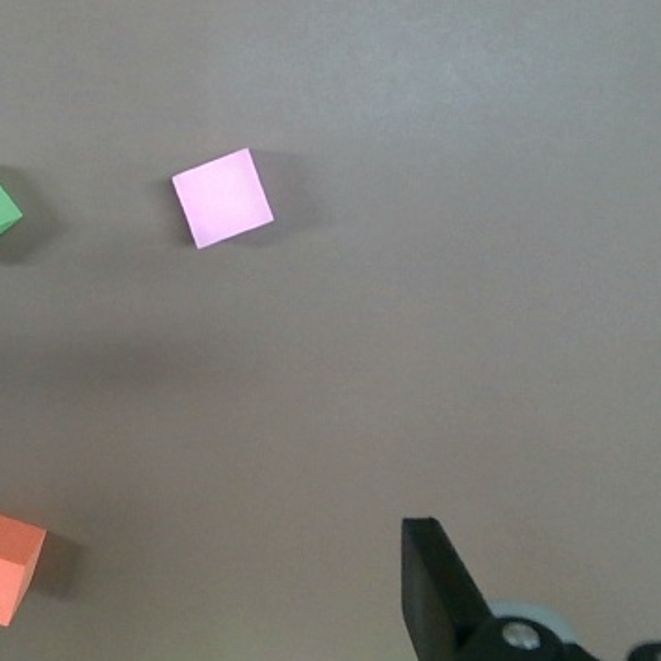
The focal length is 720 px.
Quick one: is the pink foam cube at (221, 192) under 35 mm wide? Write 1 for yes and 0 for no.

0

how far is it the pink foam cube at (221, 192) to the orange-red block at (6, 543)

The distance is about 371 mm.

